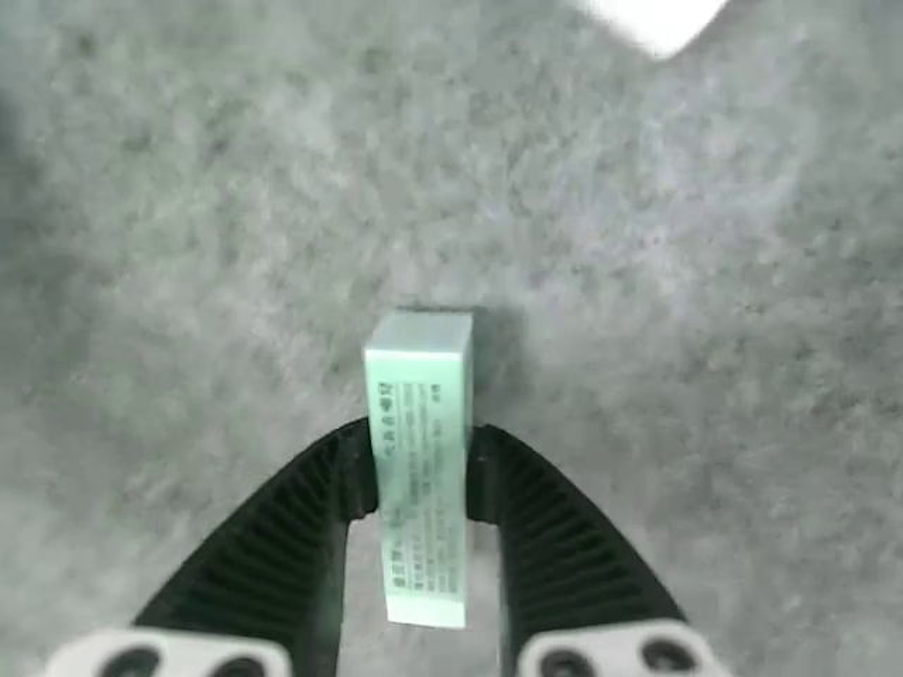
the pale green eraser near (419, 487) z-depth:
11 centimetres
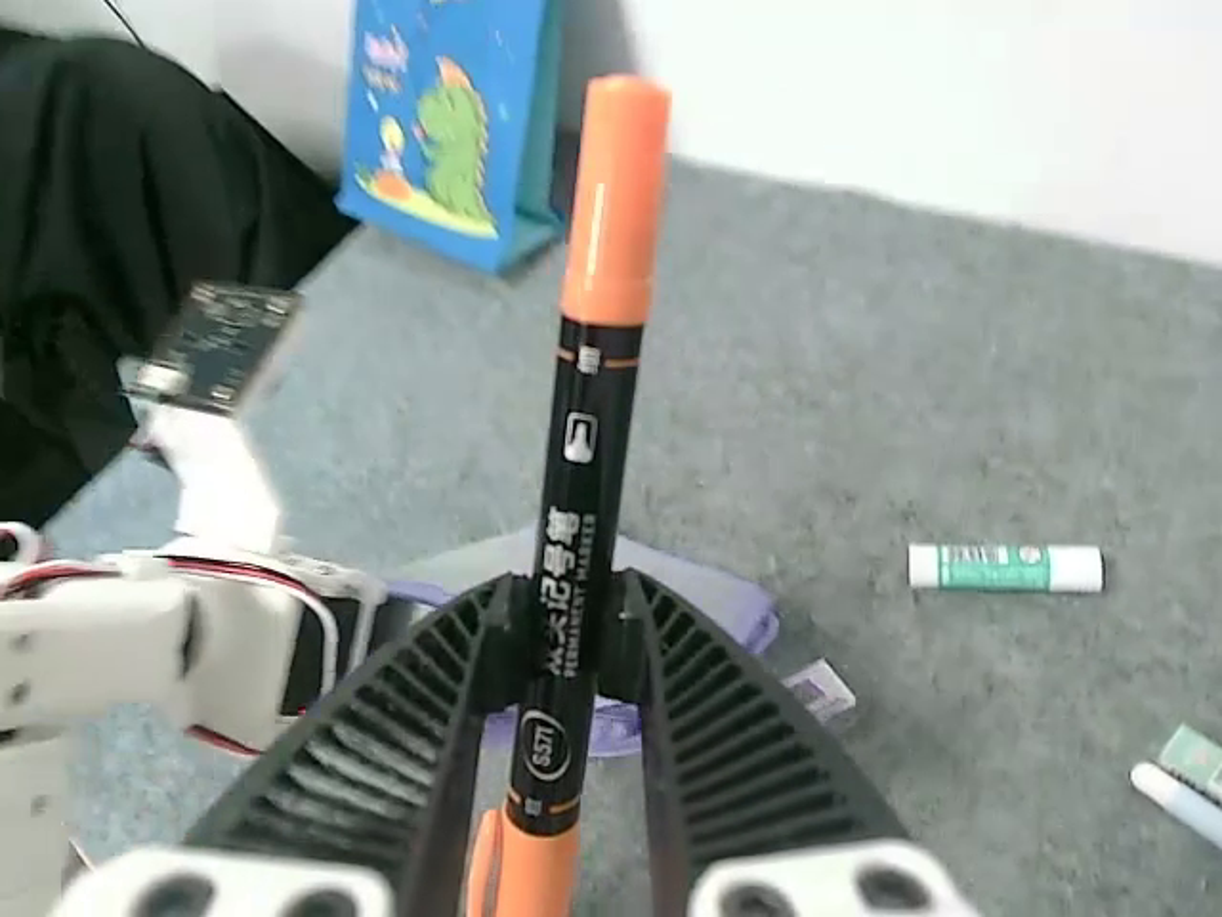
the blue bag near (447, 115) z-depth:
65 centimetres
